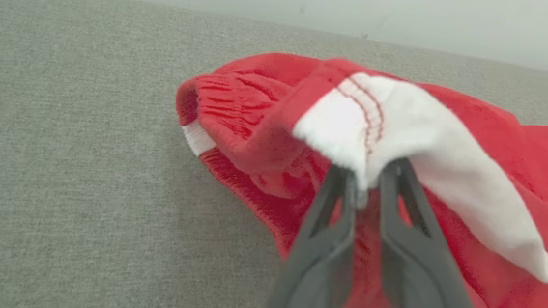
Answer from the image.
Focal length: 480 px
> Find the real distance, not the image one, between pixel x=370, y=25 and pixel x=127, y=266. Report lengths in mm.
Around 454mm.
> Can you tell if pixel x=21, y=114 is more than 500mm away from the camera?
no
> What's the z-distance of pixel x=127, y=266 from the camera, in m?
Around 0.206m.
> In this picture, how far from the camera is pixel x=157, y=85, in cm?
About 28.2cm.
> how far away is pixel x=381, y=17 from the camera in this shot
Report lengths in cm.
56.2cm from the camera.
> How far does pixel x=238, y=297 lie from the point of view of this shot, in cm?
The camera is 20.5cm from pixel x=238, y=297.
